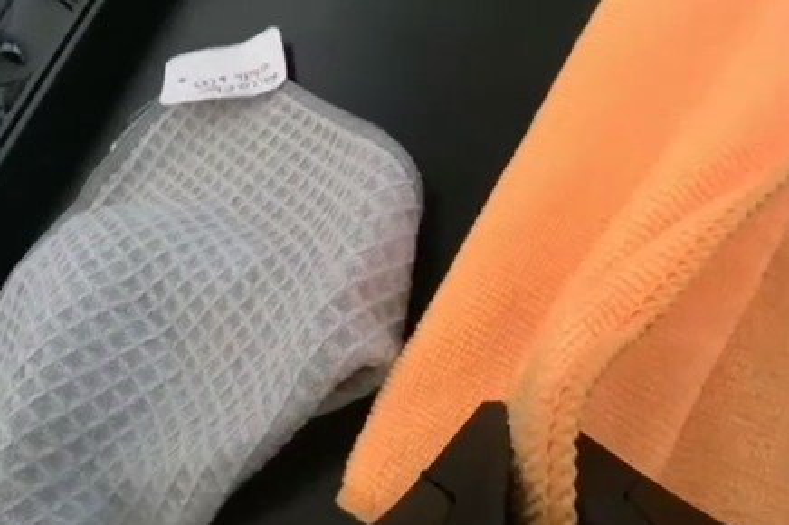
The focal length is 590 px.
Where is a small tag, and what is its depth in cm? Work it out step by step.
Pixel: (236, 71)
Edge pixels: (161, 92), (282, 55)
Apparent span = sqrt((282 - 161)**2 + (92 - 55)**2) = 127 px
Real span ~ 5.1 cm
Depth = focal length * real span / apparent span = 590 * 5.1 / 127 = 23.7 cm
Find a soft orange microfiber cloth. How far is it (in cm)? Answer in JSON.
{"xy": [735, 297], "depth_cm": 12.7}
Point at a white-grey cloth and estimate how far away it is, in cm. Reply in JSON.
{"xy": [196, 317], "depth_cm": 18.7}
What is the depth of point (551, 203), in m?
0.137
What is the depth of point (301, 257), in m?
0.179
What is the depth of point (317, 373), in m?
0.148
